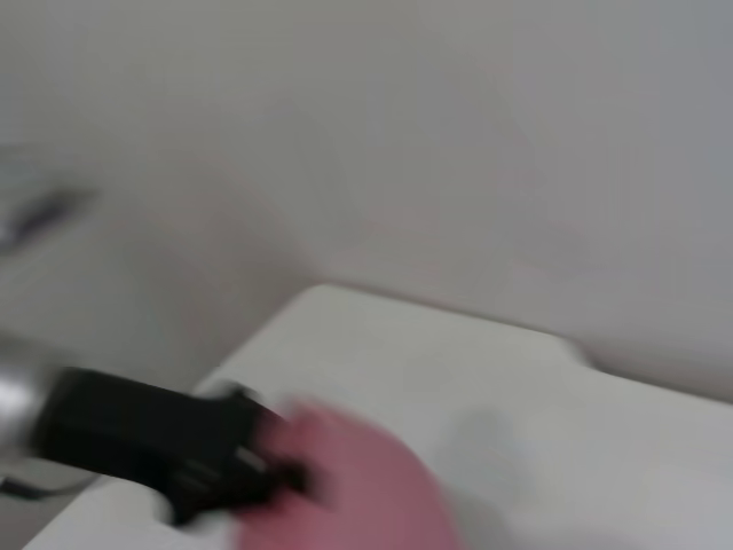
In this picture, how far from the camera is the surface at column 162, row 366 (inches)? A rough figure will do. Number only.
47

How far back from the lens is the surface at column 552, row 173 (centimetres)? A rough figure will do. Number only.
44

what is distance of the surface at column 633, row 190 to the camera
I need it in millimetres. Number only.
408

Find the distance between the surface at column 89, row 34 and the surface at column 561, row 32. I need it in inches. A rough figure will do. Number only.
21

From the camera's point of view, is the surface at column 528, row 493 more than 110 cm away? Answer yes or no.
no

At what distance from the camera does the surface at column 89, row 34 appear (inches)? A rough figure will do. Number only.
28

